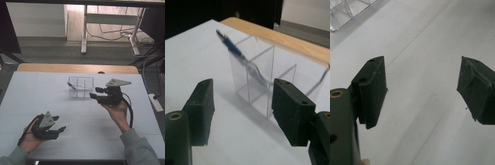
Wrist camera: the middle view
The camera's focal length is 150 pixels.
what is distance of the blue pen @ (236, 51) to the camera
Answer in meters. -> Roughly 0.226 m.
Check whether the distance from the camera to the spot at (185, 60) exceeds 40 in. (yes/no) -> No.
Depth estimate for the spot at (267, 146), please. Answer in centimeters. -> Roughly 22.1 cm.
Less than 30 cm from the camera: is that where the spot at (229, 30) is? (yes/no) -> No.
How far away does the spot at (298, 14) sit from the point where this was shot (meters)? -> Around 1.681 m.
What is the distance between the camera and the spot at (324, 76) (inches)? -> Roughly 7.2 in from the viewpoint.
